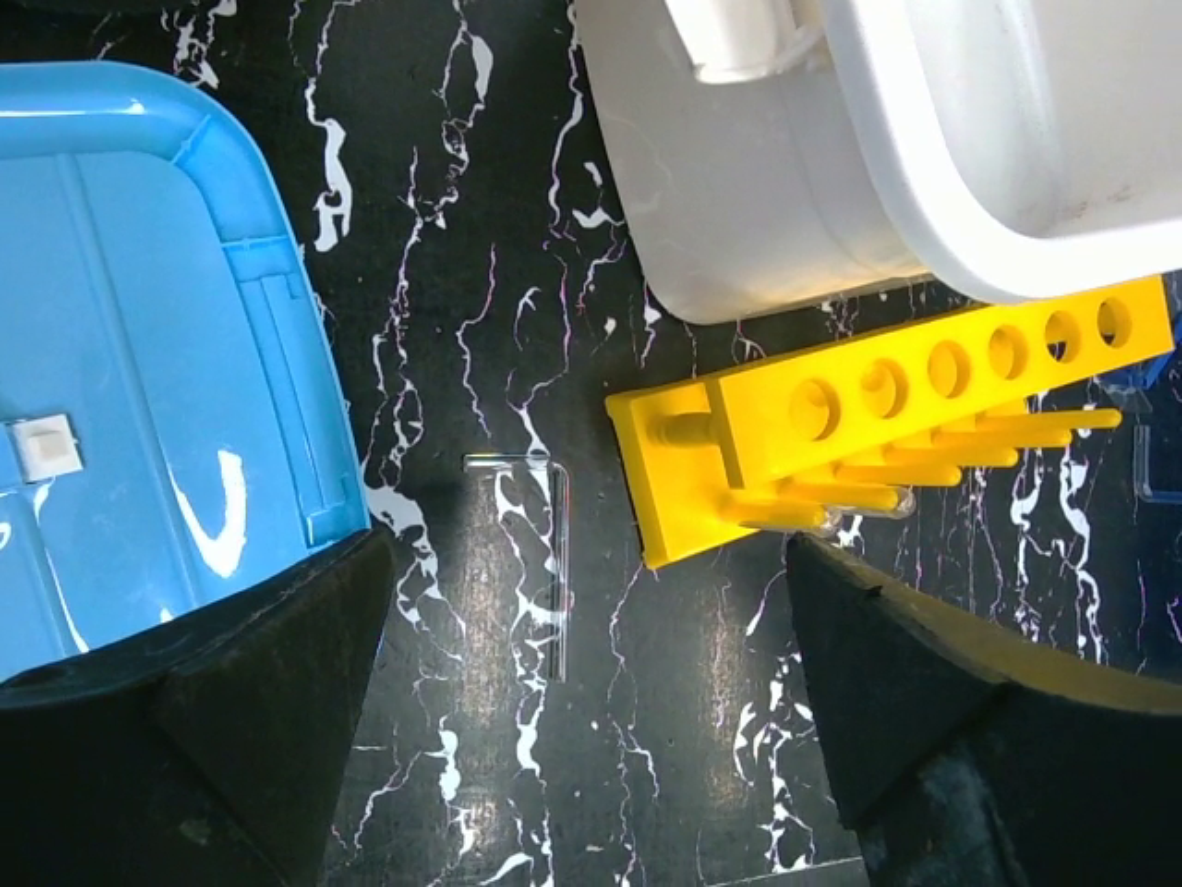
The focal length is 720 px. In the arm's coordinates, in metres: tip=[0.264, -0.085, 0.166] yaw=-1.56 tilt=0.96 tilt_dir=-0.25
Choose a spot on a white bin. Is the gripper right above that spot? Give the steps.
White bin: at (809, 148)
Spot straight below the gripper: (452, 514)
Gap right in the image ≈ 0.070 m
Gap up in the image ≈ 0.104 m
Image right, in the arm's axes = (cos(yaw), sin(yaw)) = (cos(-1.56), sin(-1.56)) = (0.011, -1.000)
Image up, in the arm's axes = (-sin(yaw), cos(yaw)) = (1.000, 0.011)
Move = gap right · image right + gap up · image up = 0.070 · (0.011, -1.000) + 0.104 · (1.000, 0.011) = (0.105, -0.069) m
Target = tip + move = (0.264, -0.085) + (0.105, -0.069) = (0.369, -0.154) m
Distance to move = √(0.105² + (-0.069)²) = 0.126 m
Lined up (within 0.02 m)? 0.126 ≥ 0.02, so no
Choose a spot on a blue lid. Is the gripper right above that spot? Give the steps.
Blue lid: at (178, 457)
Spot straight below the gripper: (452, 514)
Gap right in the image ≈ -0.099 m
Gap up in the image ≈ 0.021 m
Image right, in the arm's axes = (cos(yaw), sin(yaw)) = (cos(-1.56), sin(-1.56)) = (0.011, -1.000)
Image up, in the arm's axes = (-sin(yaw), cos(yaw)) = (1.000, 0.011)
Move = gap right · image right + gap up · image up = -0.099 · (0.011, -1.000) + 0.021 · (1.000, 0.011) = (0.020, 0.099) m
Target = tip + move = (0.264, -0.085) + (0.020, 0.099) = (0.284, 0.014) m
Distance to move = √(0.020² + 0.099²) = 0.101 m
Lined up (within 0.02 m)? 0.101 ≥ 0.02, so no
